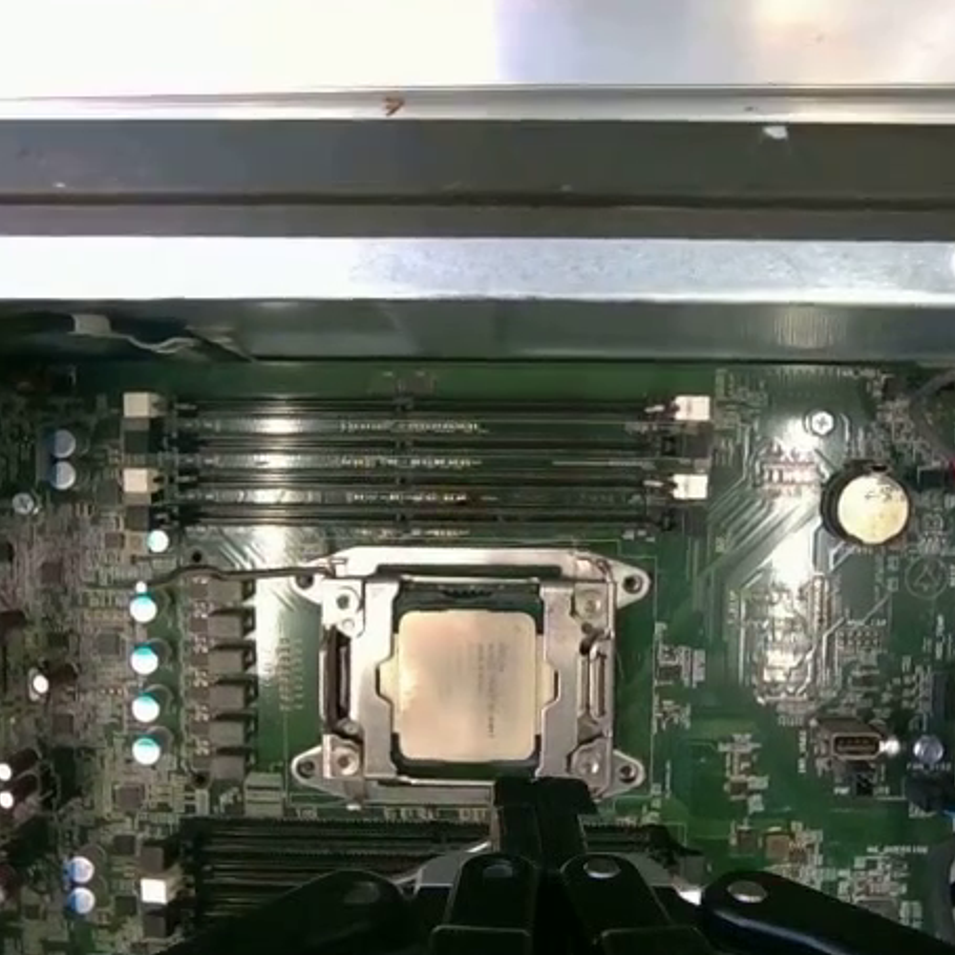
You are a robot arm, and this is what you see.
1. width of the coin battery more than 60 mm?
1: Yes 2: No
2
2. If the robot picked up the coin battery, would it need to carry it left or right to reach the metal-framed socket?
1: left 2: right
1
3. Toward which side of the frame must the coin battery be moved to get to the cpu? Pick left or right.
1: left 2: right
1
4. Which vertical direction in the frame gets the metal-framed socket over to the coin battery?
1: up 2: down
1
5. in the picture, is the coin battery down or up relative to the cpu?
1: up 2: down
1
